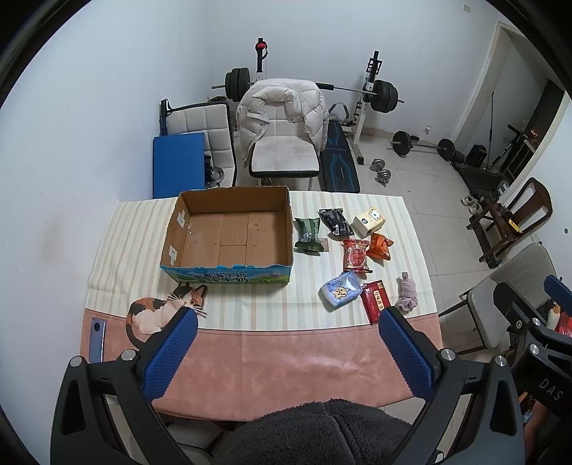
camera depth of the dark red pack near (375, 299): 52.9cm
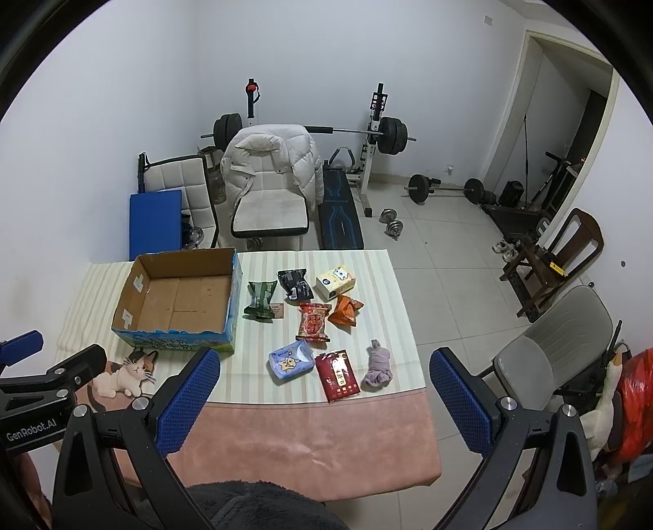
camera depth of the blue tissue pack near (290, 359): 52.0cm
